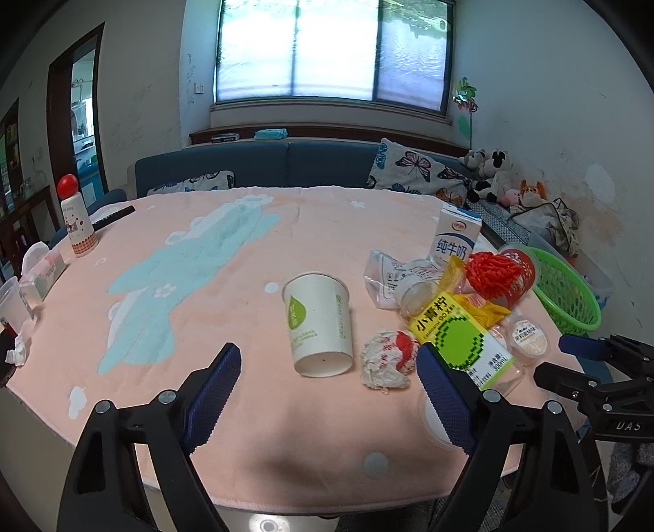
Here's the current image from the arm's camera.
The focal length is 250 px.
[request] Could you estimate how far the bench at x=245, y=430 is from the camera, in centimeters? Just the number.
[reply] 18
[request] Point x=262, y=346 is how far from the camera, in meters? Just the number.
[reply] 0.25
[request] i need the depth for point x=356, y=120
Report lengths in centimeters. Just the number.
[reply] 172
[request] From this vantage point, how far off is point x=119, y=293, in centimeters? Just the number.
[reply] 29
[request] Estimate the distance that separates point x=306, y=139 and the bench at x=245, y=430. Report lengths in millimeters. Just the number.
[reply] 1463
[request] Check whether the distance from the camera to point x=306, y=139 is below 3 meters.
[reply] yes
